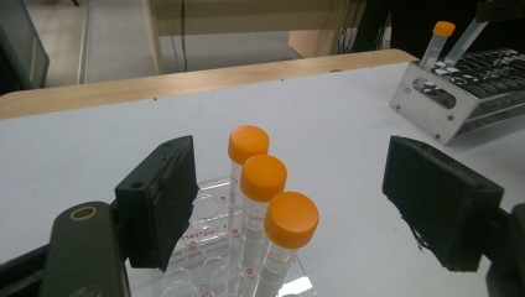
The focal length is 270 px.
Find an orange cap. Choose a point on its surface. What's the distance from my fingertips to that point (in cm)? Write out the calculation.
Where the fingertips would meet: pixel (286, 153), depth ≈ 11.2 cm
Orange cap: pixel (292, 214), depth ≈ 10.5 cm
Ahead = object depth - fingertip depth = 10.5 - 11.2 = -0.7 cm
Right of the fingertips ≈ 0.2 cm
Down from the fingertips ≈ 2.4 cm
Distance = sqrt(ahead^2 + right^2 + down^2) = sqrt((-0.7)^2 + 0.2^2 + 2.4^2) = 2.5 cm
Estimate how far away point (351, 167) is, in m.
0.305
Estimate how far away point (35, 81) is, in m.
1.304
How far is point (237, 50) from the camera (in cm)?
219.3
